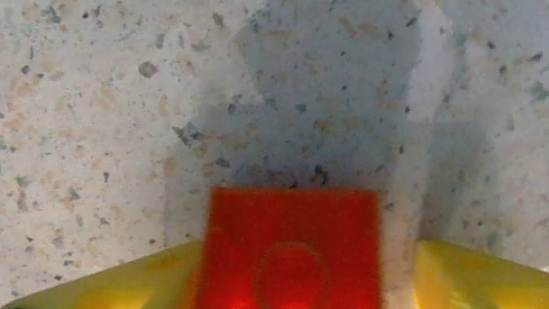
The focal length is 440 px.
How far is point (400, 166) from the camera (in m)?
0.090
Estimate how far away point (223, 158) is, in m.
0.092
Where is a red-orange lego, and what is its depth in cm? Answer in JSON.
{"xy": [290, 280], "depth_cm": 7.6}
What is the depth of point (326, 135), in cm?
9.0
